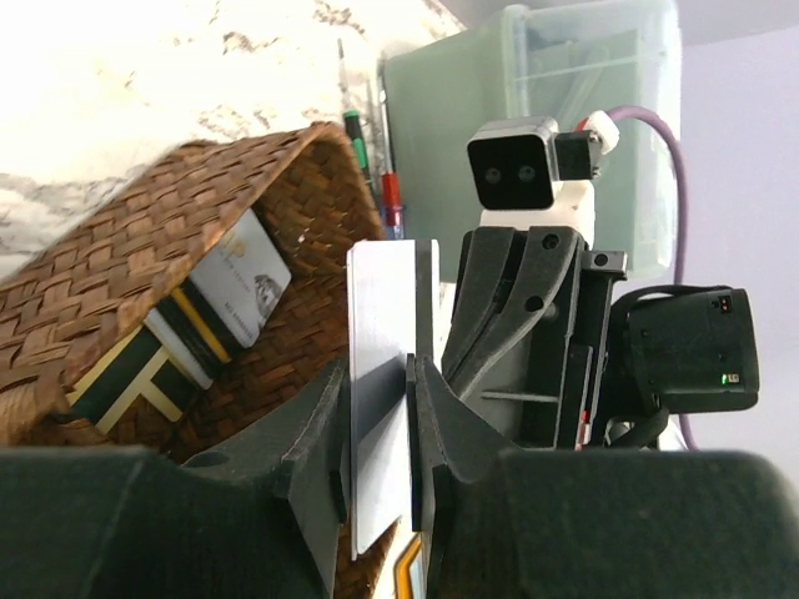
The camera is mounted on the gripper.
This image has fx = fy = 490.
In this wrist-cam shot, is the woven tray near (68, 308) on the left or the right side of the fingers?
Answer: Should be left.
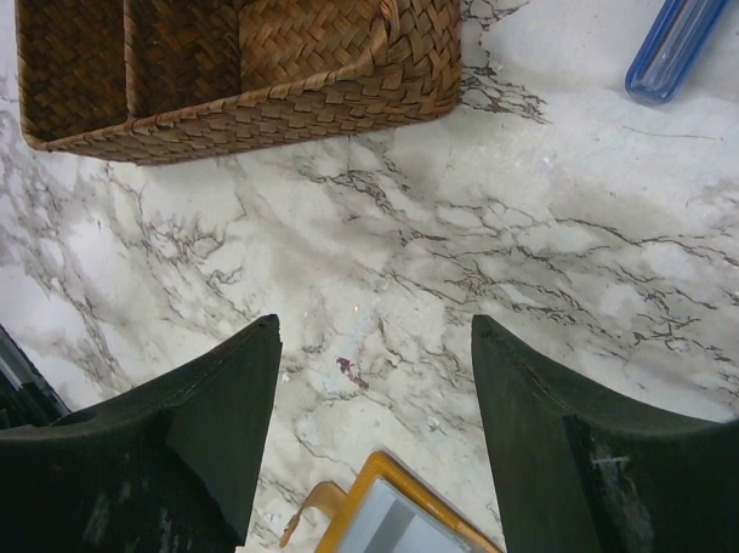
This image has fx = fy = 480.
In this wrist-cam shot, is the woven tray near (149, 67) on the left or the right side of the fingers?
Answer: Should be left.
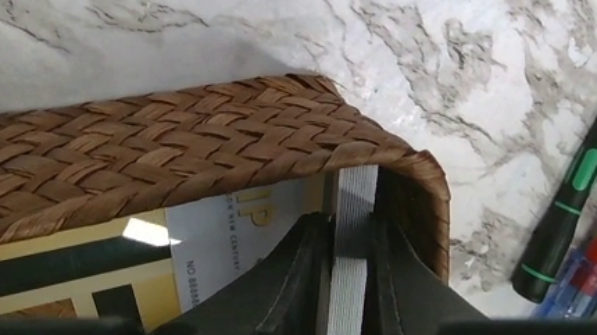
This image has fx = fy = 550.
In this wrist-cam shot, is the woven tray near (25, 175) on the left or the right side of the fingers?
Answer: Should be left.
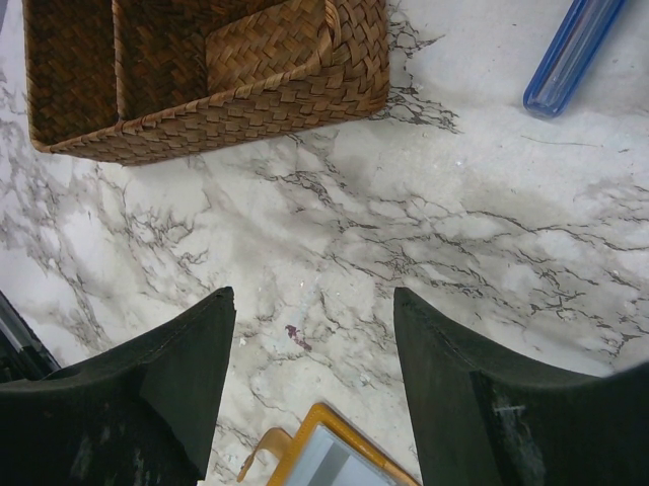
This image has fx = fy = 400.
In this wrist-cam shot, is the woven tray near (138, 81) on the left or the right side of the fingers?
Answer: Should be left.
